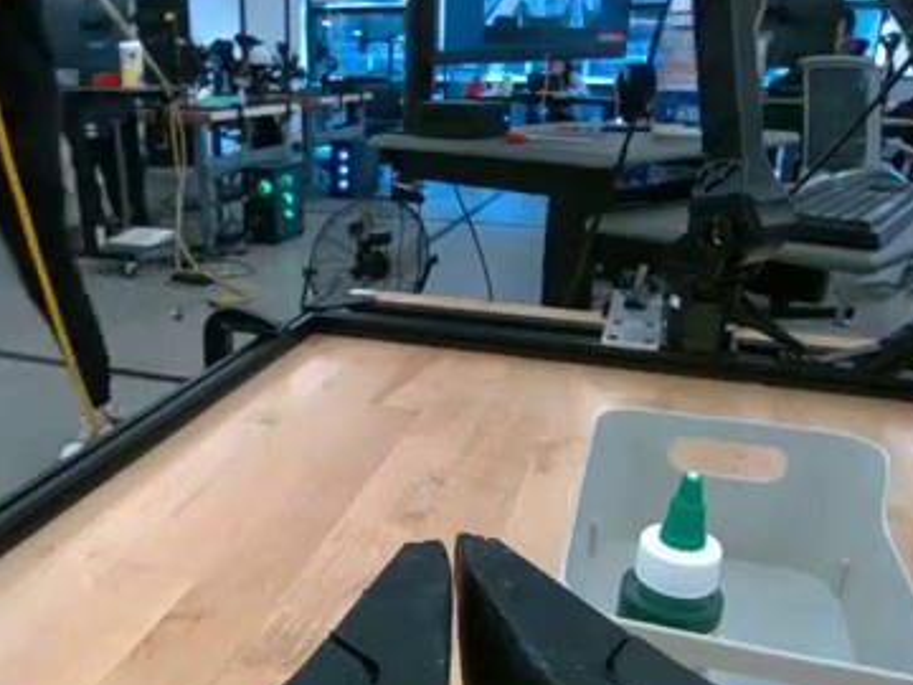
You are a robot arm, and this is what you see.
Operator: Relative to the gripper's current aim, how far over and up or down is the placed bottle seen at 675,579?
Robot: 9.3 cm right / 9.2 cm down.
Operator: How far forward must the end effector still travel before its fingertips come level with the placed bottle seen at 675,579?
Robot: 14.6 cm.
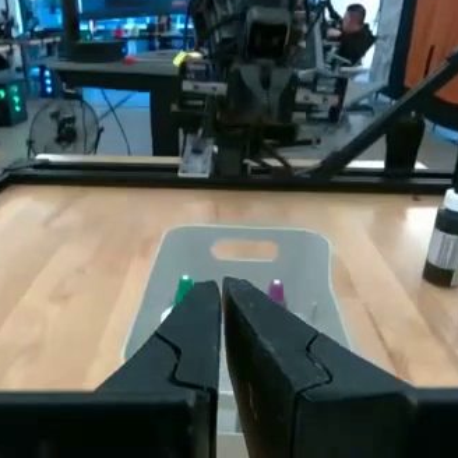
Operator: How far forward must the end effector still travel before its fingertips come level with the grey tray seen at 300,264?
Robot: 25.8 cm.
